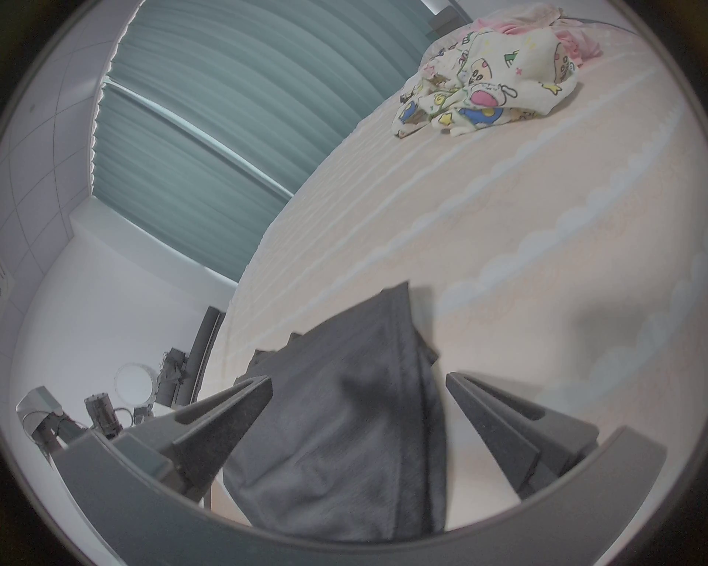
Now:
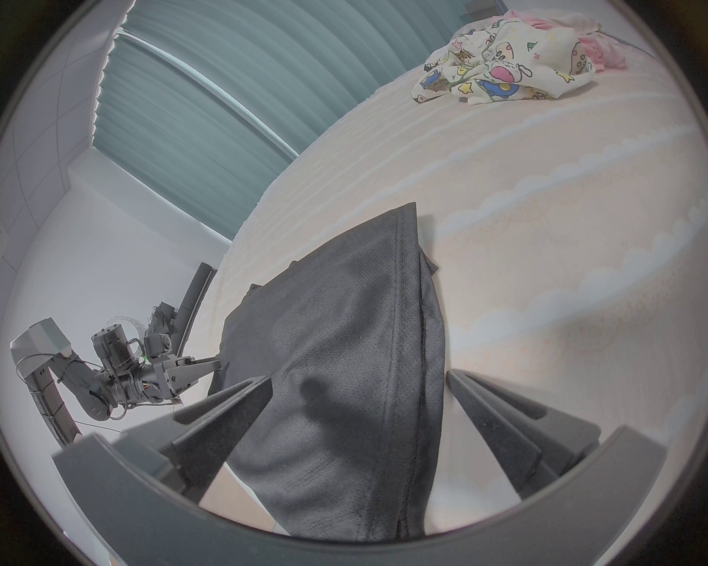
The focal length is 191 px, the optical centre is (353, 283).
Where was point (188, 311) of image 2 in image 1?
[199, 356]
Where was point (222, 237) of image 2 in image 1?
[228, 280]
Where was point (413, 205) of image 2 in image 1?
[405, 285]
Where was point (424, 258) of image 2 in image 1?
[423, 347]
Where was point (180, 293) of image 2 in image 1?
[191, 339]
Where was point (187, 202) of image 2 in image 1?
[189, 248]
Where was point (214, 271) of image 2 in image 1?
[222, 314]
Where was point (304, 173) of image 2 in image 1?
[298, 218]
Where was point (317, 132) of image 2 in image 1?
[307, 171]
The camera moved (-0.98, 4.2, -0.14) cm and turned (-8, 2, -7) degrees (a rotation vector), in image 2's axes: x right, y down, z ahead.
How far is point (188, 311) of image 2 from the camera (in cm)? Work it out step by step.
Match in image 1: (199, 356)
Lens distortion: too large to triangulate
Estimated depth ≈ 168.8 cm
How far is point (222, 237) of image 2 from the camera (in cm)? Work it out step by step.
Match in image 1: (228, 280)
Lens distortion: too large to triangulate
Estimated depth ≈ 218.1 cm
